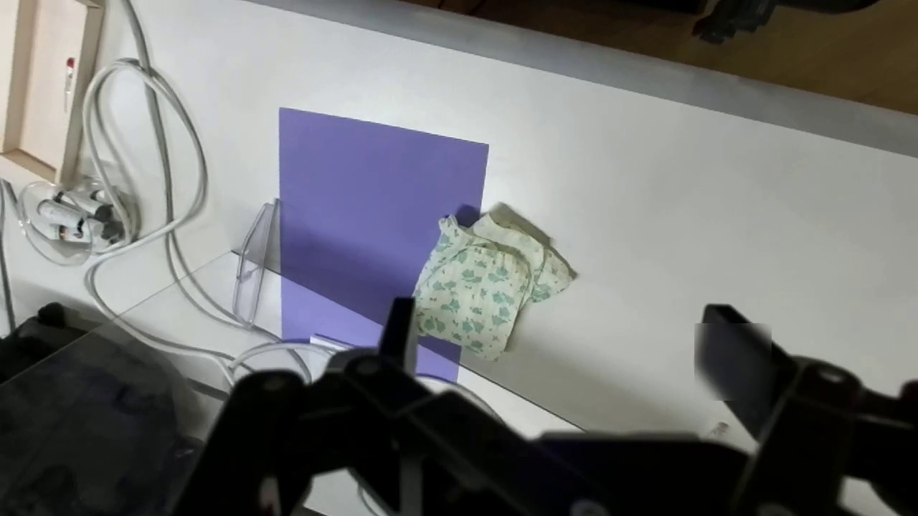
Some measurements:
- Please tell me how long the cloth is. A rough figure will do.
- The longest visible dimension of the cloth is 8 inches.
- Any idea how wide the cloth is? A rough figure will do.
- For the cloth, the width is 5 inches.
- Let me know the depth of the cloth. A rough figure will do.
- The distance from the camera to the cloth is 24 inches.
